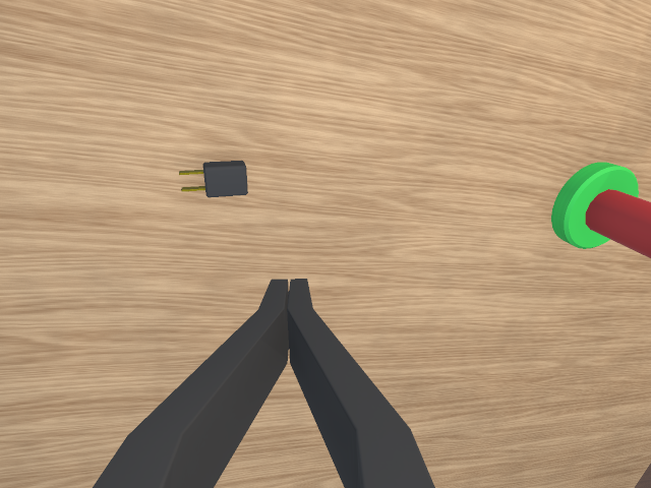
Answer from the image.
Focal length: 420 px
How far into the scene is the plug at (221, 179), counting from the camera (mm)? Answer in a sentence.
The camera's distance to the plug at (221, 179) comes out to 308 mm.

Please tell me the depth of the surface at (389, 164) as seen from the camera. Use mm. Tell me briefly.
The depth of the surface at (389, 164) is 360 mm.

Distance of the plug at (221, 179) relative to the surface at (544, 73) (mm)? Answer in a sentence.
As the crow flies, the surface at (544, 73) to the plug at (221, 179) is 292 mm.

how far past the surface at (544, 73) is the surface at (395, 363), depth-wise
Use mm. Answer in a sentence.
The extra depth of the surface at (395, 363) over the surface at (544, 73) is 99 mm.

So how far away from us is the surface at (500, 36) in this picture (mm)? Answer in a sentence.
Measured from the camera, the surface at (500, 36) is 340 mm away.

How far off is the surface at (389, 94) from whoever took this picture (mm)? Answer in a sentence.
The range from the camera to the surface at (389, 94) is 335 mm.

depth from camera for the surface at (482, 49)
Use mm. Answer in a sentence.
The range from the camera to the surface at (482, 49) is 341 mm.

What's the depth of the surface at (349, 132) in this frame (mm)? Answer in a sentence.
Along the camera's viewing axis, the surface at (349, 132) is 339 mm out.

